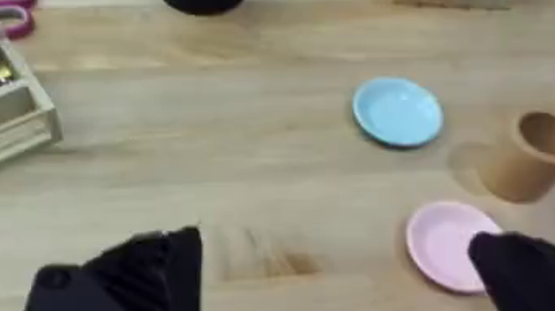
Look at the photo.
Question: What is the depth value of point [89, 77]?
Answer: Approximately 547 mm.

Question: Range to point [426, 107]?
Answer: Approximately 567 mm.

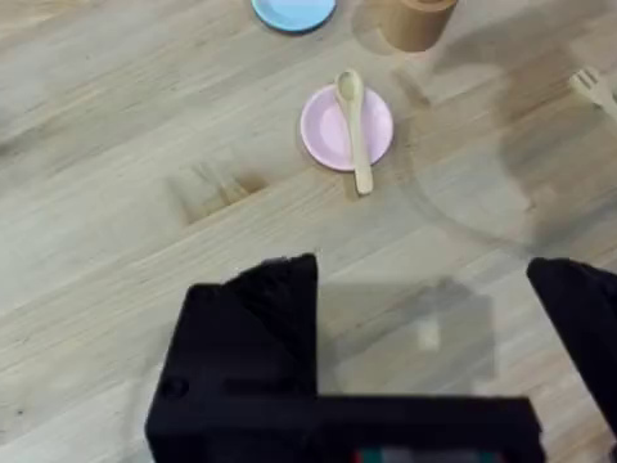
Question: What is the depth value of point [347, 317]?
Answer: Approximately 383 mm.

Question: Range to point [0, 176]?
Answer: Approximately 402 mm.

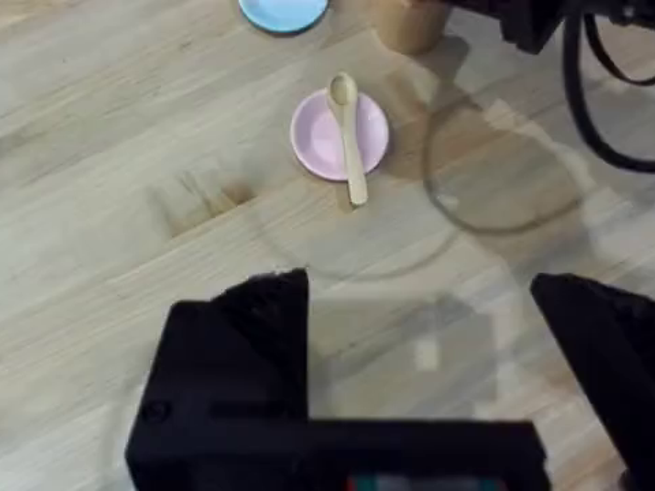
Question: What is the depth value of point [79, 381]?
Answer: Approximately 365 mm.

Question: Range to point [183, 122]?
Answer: Approximately 407 mm.

